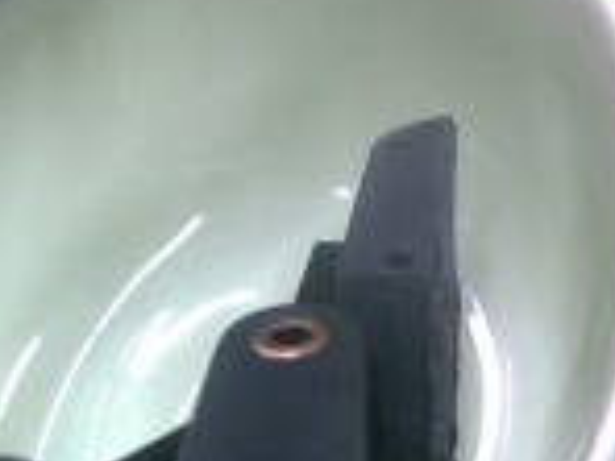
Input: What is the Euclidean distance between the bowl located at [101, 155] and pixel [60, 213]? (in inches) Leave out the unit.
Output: 0.4
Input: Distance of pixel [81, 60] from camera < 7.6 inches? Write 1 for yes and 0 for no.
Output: 1
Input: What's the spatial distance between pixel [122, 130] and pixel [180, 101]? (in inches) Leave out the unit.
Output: 0.4
